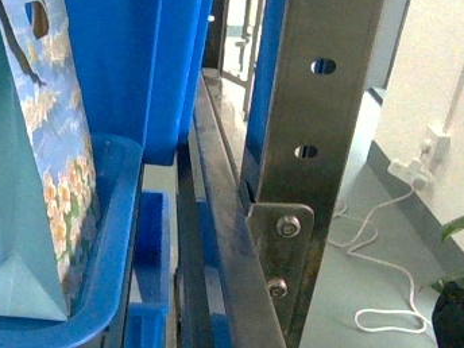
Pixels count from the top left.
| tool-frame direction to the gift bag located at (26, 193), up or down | Down |
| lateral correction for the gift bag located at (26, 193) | Left |
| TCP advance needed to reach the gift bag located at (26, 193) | 0.117m |
